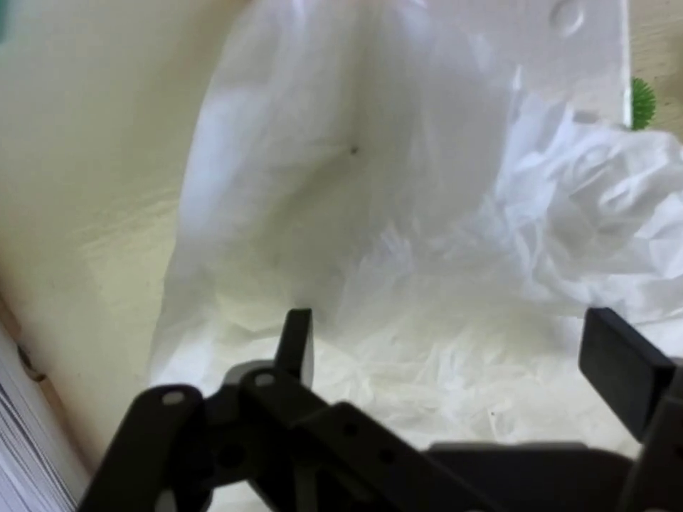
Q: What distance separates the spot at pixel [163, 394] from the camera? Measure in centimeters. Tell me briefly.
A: The spot at pixel [163, 394] lies at roughly 11.0 cm from the camera.
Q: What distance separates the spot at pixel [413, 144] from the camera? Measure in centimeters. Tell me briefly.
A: The spot at pixel [413, 144] lies at roughly 14.0 cm from the camera.
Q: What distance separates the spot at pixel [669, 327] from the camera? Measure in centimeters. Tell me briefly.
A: The spot at pixel [669, 327] lies at roughly 16.2 cm from the camera.
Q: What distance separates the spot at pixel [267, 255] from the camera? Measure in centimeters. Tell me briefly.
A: The spot at pixel [267, 255] lies at roughly 15.7 cm from the camera.
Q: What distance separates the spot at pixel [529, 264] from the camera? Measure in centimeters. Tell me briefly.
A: The spot at pixel [529, 264] lies at roughly 15.2 cm from the camera.
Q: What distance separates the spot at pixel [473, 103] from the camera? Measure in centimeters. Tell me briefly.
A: The spot at pixel [473, 103] lies at roughly 13.4 cm from the camera.
